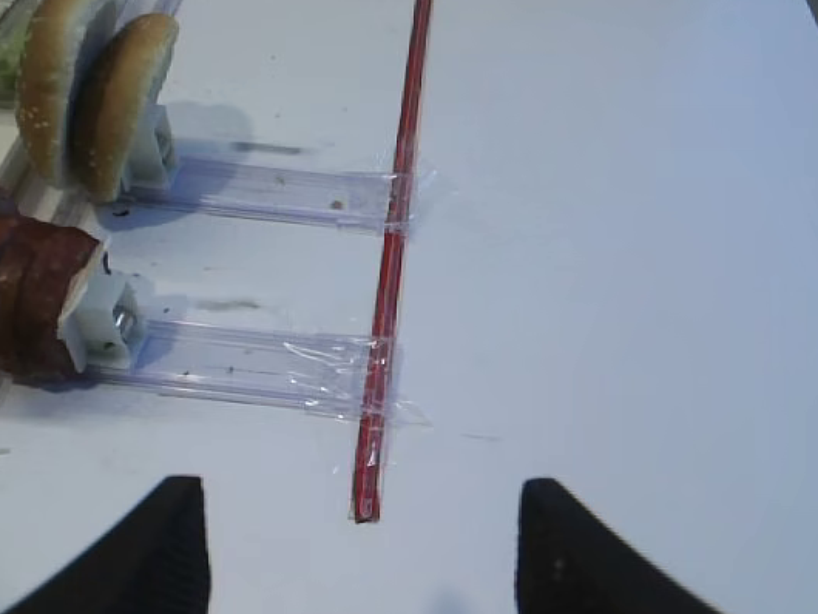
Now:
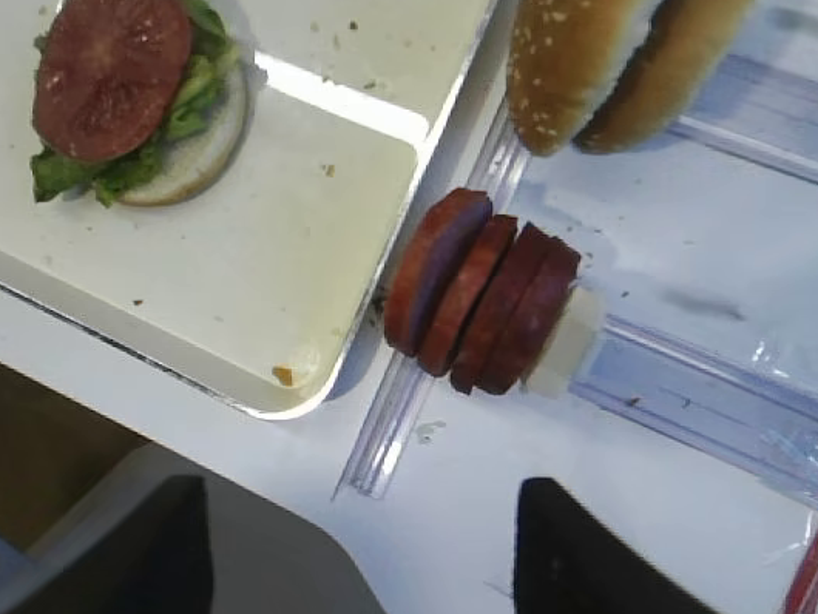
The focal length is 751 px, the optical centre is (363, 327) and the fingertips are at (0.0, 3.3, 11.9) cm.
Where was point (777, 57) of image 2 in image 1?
[240, 161]
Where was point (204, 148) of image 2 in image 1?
out of view
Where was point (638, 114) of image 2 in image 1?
[112, 117]
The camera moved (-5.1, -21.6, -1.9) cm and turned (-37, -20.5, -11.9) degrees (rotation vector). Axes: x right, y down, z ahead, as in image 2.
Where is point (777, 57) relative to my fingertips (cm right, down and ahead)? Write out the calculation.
Match in image 1: (240, 161)
Lens distortion: small
Without the rotation = (240, 161) rotated by (37, 20.5, 11.9) degrees = (659, -568)
Parallax in y = -568 - 57 = -625 px
Pixels from centre = -568 - 327 = -895 px
Depth = (focal length · move down - pixels from centre · move ahead) / parallax = (751 · (-21.6) - (-895) · (-1.9)) / (-625) = (-16221.6 - 1700.5) / (-625) = -17922.1 / (-625) = 28.7 cm
Right of the camera ≈ 15.7 cm
Down from the camera ≈ -10.1 cm
Offset = (right, down, depth) - fingertips = (15.7, -10.1, 28.7) - (0.0, 3.3, 11.9) = (15.7, -13.4, 16.8) cm
Would the fingertips close on that exact spot? no
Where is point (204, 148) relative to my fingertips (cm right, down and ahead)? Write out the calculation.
Match in image 1: out of view, so can't triangulate
Depth ≈ 32.4 cm
Right of the camera = (x - centre x) · depth / focal length = (204 - 363) · 32.4 / 751 = -6.9 cm
Down from the camera = (y - centre y) · depth / focal length = (148 - 327) · 32.4 / 751 = -7.7 cm
Offset = (right, down, depth) - fingertips = (-6.9, -7.7, 32.4) - (0.0, 3.3, 11.9) = (-6.9, -11.0, 20.5) cm
Would the fingertips close on that exact spot? no
